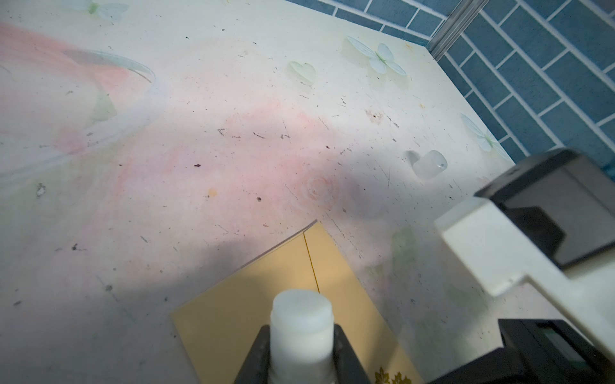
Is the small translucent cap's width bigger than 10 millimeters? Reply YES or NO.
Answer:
YES
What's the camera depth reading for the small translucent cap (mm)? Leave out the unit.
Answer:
71
